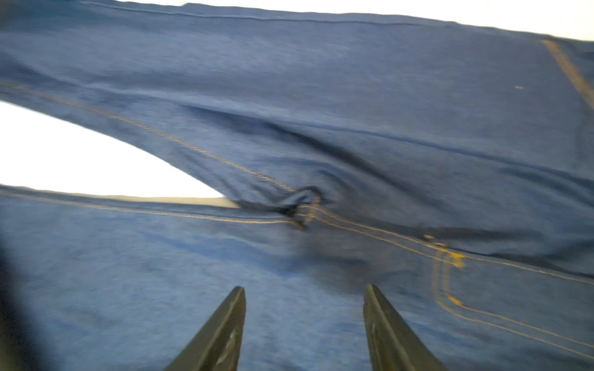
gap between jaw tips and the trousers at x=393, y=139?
13.7cm

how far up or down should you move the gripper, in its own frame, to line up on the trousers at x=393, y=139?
up by 3.8cm

